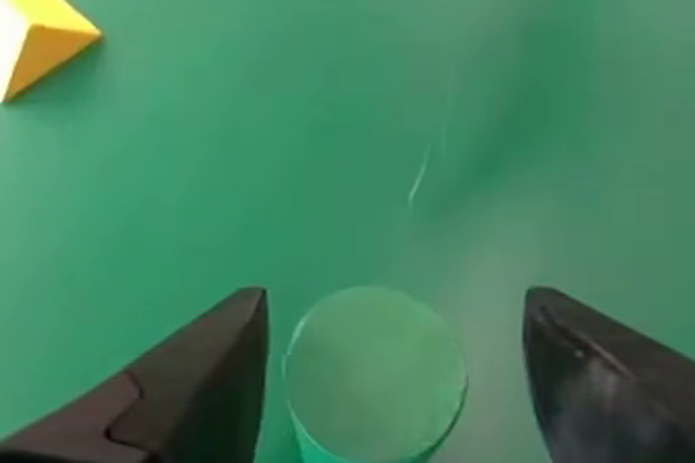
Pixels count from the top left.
If the arm drove the camera straight at either of the yellow wedge or the green cylinder block near 376,394 at the same speed, which would leave more time to stop before impact?
A. the yellow wedge
B. the green cylinder block
Answer:
A
Suppose two grippers wait at opposite side edges of the image. Which one, right or left, has the longer reach to the yellow wedge?
A. right
B. left
Answer:
A
Is 'go right' good advice for getting the gripper to the yellow wedge, judging by the camera view?
A. yes
B. no
Answer:
B
Pulling a blind down over this picture from the top, which disappears first: the green cylinder block near 376,394 or the yellow wedge?
A. the green cylinder block
B. the yellow wedge
Answer:
B
If someone denied that the green cylinder block near 376,394 is nearer the camera than the yellow wedge, would they be right or wrong?
A. right
B. wrong
Answer:
B
